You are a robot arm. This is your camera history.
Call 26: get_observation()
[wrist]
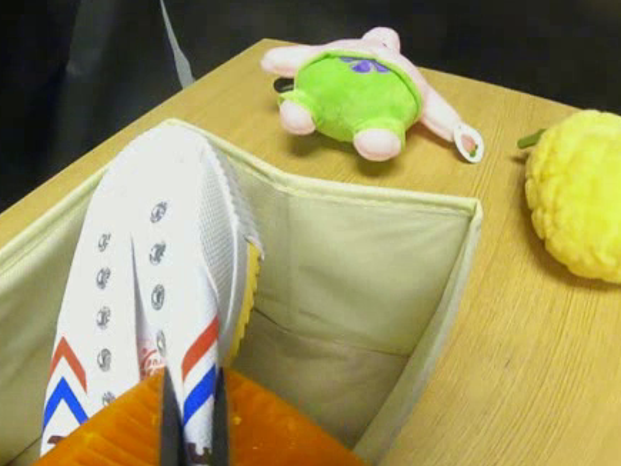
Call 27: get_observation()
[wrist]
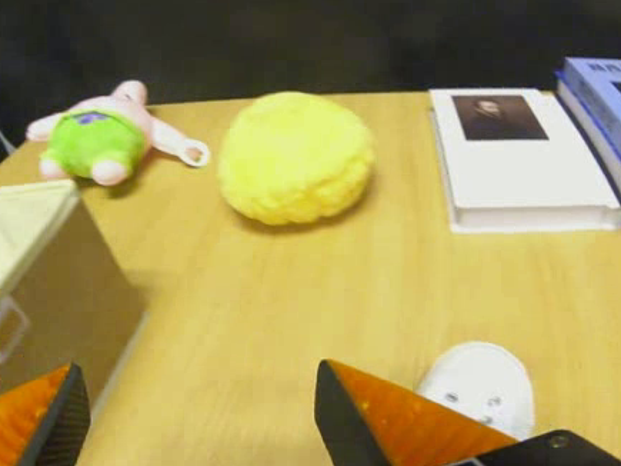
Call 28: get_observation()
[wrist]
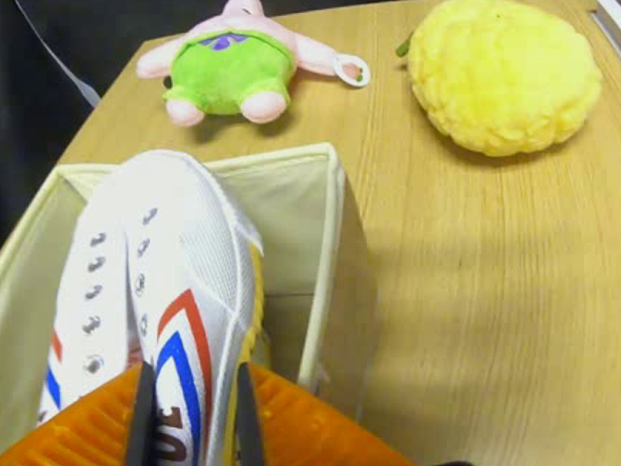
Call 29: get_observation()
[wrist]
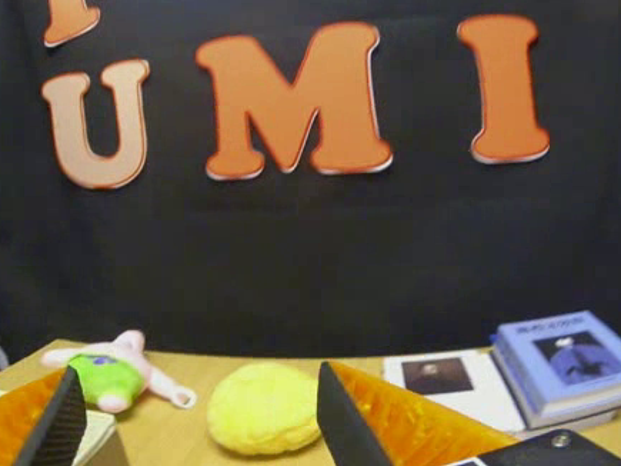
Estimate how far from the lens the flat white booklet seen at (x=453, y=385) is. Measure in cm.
around 64.5 centimetres
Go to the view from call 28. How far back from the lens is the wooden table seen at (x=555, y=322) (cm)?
around 29.6 centimetres
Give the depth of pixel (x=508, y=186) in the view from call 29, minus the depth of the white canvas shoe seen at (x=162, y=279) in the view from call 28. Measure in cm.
66.6 centimetres
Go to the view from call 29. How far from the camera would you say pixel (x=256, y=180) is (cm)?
around 91.0 centimetres
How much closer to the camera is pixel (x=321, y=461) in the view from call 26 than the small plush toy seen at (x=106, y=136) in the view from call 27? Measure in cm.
42.2 centimetres
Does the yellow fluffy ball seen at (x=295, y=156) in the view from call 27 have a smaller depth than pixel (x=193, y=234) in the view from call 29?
yes
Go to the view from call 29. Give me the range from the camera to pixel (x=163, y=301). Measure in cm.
around 100.0 centimetres
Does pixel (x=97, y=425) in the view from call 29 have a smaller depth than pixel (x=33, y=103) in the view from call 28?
yes
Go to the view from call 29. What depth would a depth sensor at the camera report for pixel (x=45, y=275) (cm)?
around 106.1 centimetres
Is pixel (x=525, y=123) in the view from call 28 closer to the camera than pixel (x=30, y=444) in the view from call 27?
no
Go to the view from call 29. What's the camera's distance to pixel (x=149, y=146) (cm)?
around 94.3 centimetres
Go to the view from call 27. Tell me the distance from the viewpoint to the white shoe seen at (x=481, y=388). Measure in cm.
around 26.9 centimetres
